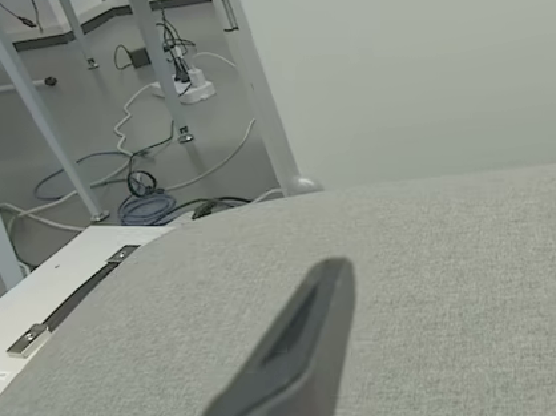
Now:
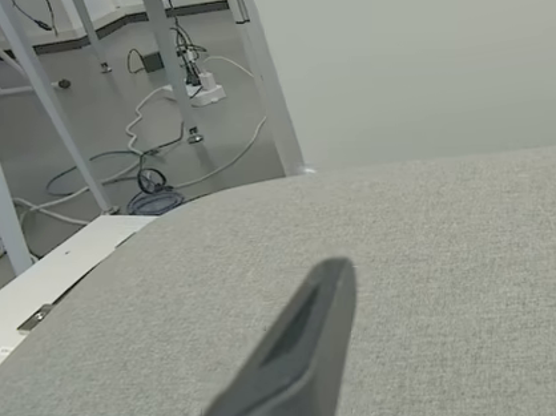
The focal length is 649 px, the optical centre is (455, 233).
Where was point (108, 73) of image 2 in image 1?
[95, 69]
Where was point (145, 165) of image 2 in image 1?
[135, 167]
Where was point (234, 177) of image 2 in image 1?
[227, 179]
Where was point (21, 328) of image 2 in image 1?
[11, 351]
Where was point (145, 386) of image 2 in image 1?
out of view
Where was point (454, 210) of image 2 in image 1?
[460, 243]
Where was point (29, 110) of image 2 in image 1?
[14, 110]
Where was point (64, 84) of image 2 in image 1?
[50, 81]
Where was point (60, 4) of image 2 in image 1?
out of view
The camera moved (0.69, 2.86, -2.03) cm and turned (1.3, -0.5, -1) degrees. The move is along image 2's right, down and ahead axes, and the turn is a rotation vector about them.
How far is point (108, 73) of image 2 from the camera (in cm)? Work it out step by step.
In image 1: (95, 69)
Lens distortion: small
Without the rotation = (95, 69) rotated by (-1.3, 0.5, 1) degrees = (107, 79)
Disparity in y = 79 − 73 = 6 px, too small to triangulate
Estimated depth ≈ 237.2 cm
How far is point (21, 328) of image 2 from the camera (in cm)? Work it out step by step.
In image 1: (11, 351)
Lens distortion: too large to triangulate
Estimated depth ≈ 72.2 cm
